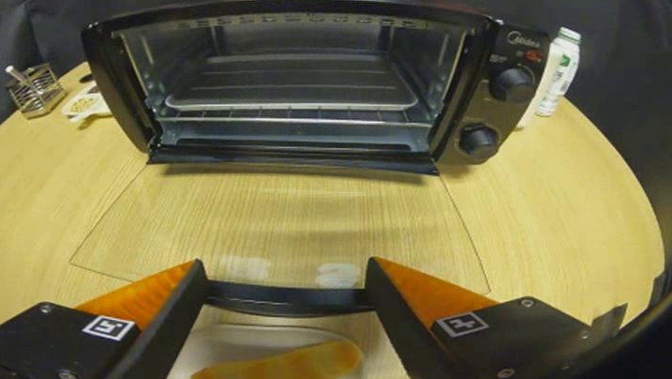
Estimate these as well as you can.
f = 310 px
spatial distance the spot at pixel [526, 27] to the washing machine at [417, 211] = No washing machine in view.
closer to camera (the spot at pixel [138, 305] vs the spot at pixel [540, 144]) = The spot at pixel [138, 305].
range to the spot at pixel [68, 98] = 0.41m.
